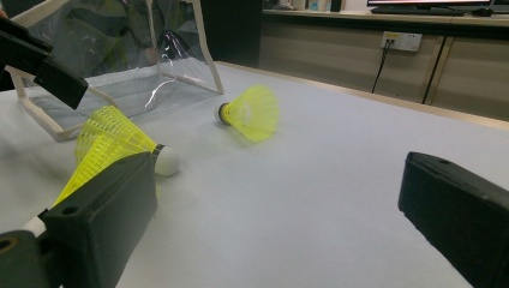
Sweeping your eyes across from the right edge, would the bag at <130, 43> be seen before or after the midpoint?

after

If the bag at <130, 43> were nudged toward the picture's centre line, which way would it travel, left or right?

right

